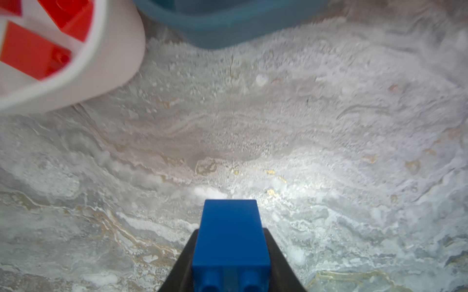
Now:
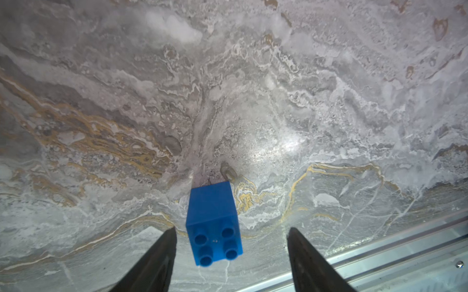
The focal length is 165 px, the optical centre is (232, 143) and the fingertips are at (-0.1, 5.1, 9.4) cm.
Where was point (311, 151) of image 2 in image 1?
[316, 262]
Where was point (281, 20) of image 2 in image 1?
[278, 180]
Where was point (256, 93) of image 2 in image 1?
[266, 224]
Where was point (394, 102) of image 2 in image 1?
[385, 221]
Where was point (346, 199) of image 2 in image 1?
out of view
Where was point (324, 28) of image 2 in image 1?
[311, 180]
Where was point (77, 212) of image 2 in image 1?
out of view
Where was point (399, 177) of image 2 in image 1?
[411, 282]
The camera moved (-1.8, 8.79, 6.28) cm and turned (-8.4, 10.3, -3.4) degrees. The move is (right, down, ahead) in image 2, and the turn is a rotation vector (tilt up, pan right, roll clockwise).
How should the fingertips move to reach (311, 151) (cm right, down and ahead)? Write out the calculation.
Match in image 1: (316, 262)
Lens distortion: small, but non-square pixels can throw off triangulation
Depth by eye ≈ 14.0 cm
Right of the camera = (x − centre x) × depth ÷ focal length = (311 − 232) × 14.0 ÷ 165 = 6.7 cm
Down from the camera = (y − centre y) × depth ÷ focal length = (151 − 143) × 14.0 ÷ 165 = 0.7 cm
From the fingertips = (right, down, depth) − fingertips = (6.7, 0.7, 14.0) − (-0.1, 5.1, 9.4) = (6.8, -4.4, 4.6) cm
Between the fingers? no
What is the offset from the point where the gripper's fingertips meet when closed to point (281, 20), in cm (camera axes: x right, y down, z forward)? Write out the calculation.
Match in image 1: (278, 180)
Lens distortion: small
Without the rotation = (278, 180) rotated by (8.4, -10.3, 3.4) degrees = (245, 156)
Shift in y = 156 − 20 = 136 px
Pixels from centre = 156 − 143 = 13 px
Depth = (focal length × move down − pixels from centre × move ahead) ÷ shift = (165 × 8.79 − 13 × 6.28) ÷ 136 = (1450.35 − 81.64) ÷ 136 = 1368.71 ÷ 136 = 10.1 cm
Right of the camera ≈ 3.0 cm
Down from the camera ≈ -7.1 cm
From the fingertips = (right, down, depth) − fingertips = (3.0, -7.1, 10.1) − (-0.1, 5.1, 9.4) = (3.1, -12.2, 0.7) cm
Between the fingers? no
